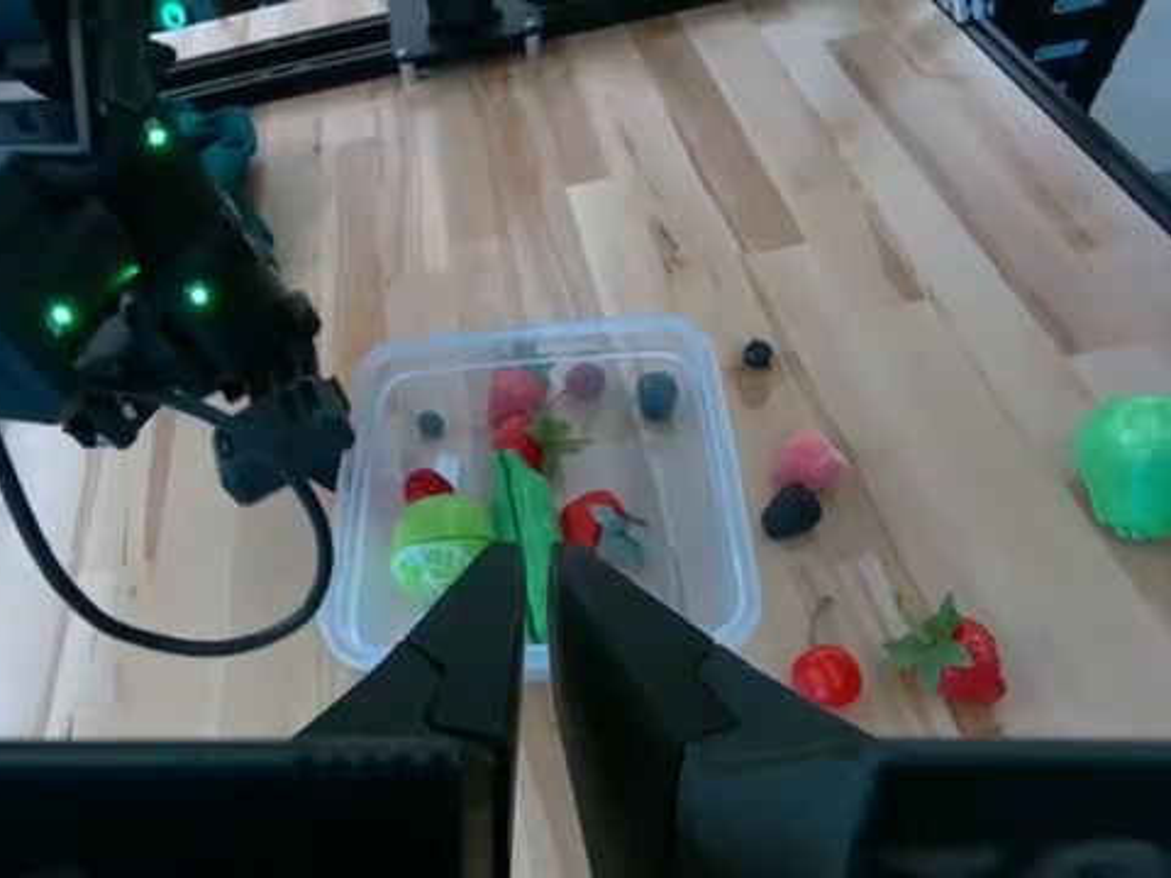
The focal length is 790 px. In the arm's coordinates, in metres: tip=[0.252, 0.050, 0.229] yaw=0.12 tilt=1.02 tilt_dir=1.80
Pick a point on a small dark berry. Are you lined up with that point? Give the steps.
Small dark berry: at (791, 515)
Spot straight below the gripper: below the picture
Gap right in the picture ≈ 0.097 m
Gap up in the picture ≈ 0.148 m
Picture right, in the arm's axes = (cos(yaw), sin(yaw)) = (cos(0.12), sin(0.12)) = (0.993, 0.120)
Picture up, in the arm's axes = (-sin(yaw), cos(yaw)) = (-0.120, 0.993)
Move = gap right × picture right + gap up × picture up = 0.097 × (0.993, 0.120) + 0.148 × (-0.120, 0.993) = (0.079, 0.159) m
New position = tip + move = (0.252, 0.050) + (0.079, 0.159) = (0.331, 0.209) m
Length of the move = √(0.079² + 0.159²) = 0.178 m
Lined up (within 0.02 m)? 0.178 ≥ 0.02, so no
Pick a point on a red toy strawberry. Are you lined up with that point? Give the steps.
Red toy strawberry: at (947, 649)
Spot straight below the gripper: below the picture
Gap right in the picture ≈ 0.141 m
Gap up in the picture ≈ 0.077 m
Picture right, in the arm's axes = (cos(yaw), sin(yaw)) = (cos(0.12), sin(0.12)) = (0.993, 0.120)
Picture up, in the arm's axes = (-sin(yaw), cos(yaw)) = (-0.120, 0.993)
Move = gap right × picture right + gap up × picture up = 0.141 × (0.993, 0.120) + 0.077 × (-0.120, 0.993) = (0.131, 0.093) m
New position = tip + move = (0.252, 0.050) + (0.131, 0.093) = (0.383, 0.143) m
Length of the move = √(0.131² + 0.093²) = 0.161 m
Lined up (within 0.02 m)? 0.161 ≥ 0.02, so no
